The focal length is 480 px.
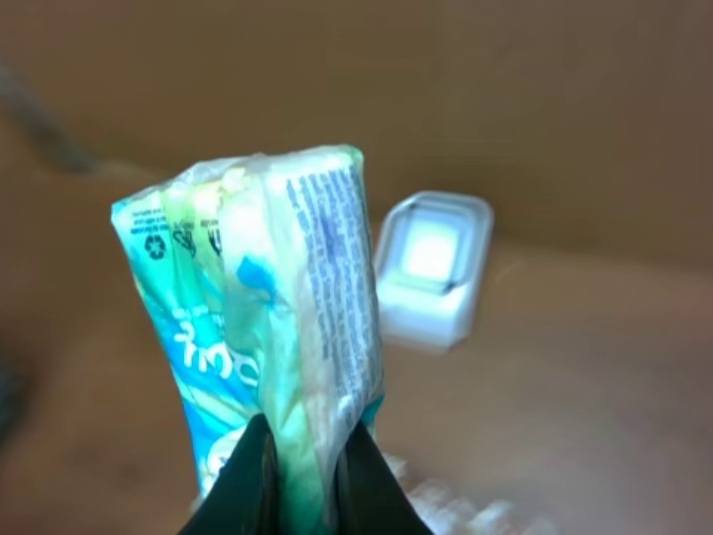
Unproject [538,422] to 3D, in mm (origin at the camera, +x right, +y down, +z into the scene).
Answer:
(161, 138, 439)

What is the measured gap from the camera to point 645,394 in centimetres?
43.9

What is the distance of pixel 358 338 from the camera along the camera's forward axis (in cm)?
8.7

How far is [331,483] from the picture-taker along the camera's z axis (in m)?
0.079

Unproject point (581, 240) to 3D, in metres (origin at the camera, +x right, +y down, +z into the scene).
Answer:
(0.223, -0.027, 0.494)

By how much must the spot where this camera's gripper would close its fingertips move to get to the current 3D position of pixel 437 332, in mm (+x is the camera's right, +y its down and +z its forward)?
(81, 25, 360)

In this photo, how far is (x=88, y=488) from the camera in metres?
0.462

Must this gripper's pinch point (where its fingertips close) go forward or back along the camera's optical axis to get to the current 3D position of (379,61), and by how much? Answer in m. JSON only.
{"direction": "forward", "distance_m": 0.300}

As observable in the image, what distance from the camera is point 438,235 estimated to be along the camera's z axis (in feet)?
1.515

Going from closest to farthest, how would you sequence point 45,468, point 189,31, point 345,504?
point 345,504, point 189,31, point 45,468

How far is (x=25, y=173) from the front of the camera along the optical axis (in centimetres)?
77.8

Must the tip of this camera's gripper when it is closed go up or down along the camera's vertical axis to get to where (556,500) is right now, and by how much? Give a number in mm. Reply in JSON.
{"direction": "down", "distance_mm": 155}

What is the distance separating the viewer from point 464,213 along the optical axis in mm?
477

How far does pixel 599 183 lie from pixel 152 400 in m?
0.487

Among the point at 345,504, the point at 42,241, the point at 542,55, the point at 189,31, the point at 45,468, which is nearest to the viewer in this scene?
the point at 345,504

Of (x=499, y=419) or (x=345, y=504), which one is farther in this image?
(x=499, y=419)

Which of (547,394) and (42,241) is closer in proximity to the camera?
(547,394)

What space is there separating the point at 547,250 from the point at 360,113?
24.6 cm

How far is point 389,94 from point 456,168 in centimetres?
10.0

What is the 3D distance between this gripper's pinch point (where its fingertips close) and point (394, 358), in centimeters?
40.3

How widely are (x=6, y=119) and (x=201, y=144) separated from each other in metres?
0.364

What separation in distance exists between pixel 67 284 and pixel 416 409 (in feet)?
1.590

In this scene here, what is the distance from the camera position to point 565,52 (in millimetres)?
342

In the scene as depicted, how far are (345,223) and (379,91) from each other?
1.199 feet

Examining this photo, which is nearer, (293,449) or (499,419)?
(293,449)

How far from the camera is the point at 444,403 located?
459 mm

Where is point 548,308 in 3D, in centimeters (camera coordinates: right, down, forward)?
(19.2, 4.1, 49.8)
